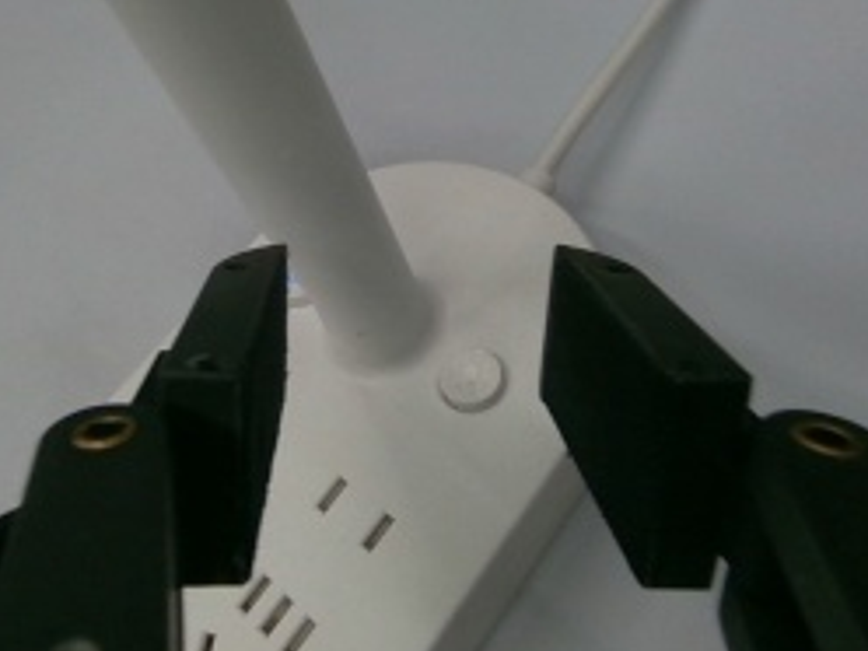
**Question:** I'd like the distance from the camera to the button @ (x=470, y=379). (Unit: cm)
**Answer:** ~16.0 centimetres

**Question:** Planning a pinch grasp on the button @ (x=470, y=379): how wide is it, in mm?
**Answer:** ~13 millimetres

